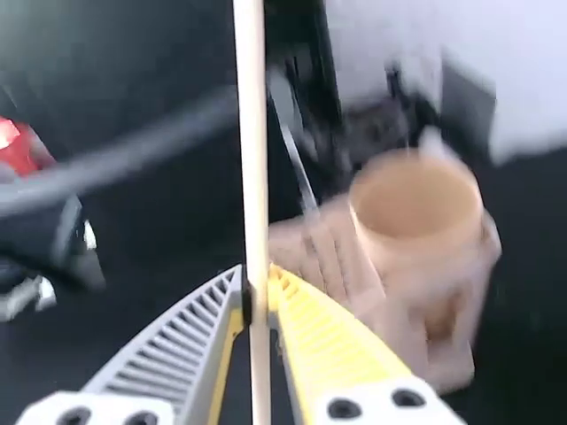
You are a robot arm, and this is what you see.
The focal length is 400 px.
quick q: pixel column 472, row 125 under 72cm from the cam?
nope
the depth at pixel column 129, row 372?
8.2cm
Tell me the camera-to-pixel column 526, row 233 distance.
42.6cm
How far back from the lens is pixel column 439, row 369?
32.9cm
